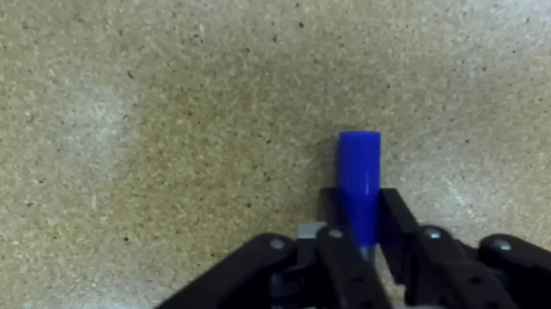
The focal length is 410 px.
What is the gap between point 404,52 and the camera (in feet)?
0.623

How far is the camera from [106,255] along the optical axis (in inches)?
6.96

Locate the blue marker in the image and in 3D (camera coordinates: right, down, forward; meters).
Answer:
(359, 159), at (0.034, 0.002, 0.165)

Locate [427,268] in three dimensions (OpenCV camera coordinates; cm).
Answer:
(4.2, 3.1, 11.2)

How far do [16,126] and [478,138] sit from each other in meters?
0.204

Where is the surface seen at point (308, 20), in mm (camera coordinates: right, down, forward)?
(14, -59, 183)

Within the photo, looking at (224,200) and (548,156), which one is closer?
(224,200)

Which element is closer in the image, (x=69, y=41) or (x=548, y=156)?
(x=69, y=41)

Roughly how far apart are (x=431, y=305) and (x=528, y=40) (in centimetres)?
15.4

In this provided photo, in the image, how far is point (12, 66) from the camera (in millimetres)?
168

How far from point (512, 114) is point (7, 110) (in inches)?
8.82

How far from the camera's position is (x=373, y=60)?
0.617 feet

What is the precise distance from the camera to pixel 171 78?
0.579ft

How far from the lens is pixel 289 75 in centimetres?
18.3

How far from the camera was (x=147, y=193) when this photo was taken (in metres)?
0.178

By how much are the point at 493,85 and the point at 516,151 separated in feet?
0.113

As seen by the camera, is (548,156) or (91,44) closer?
(91,44)

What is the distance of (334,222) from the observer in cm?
13.8
